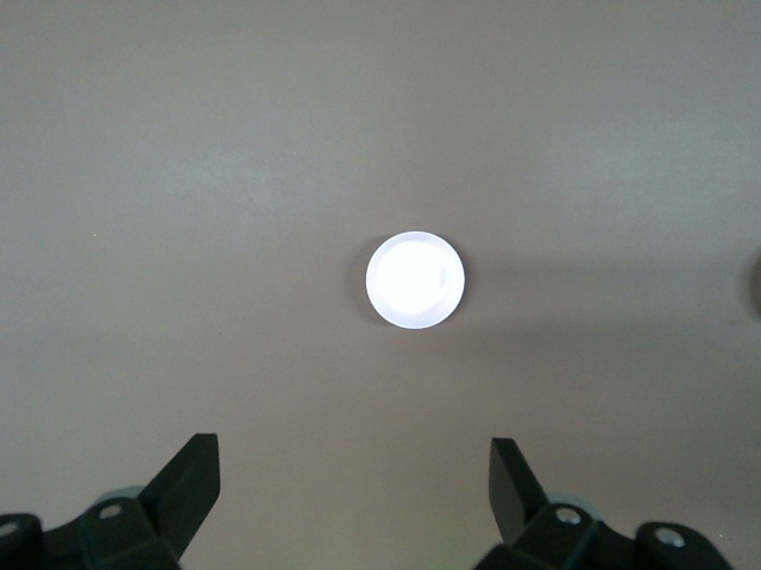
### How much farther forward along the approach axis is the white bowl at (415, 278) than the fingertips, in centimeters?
44.1

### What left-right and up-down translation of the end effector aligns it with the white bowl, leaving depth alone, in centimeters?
5.0 to the right / 3.9 up

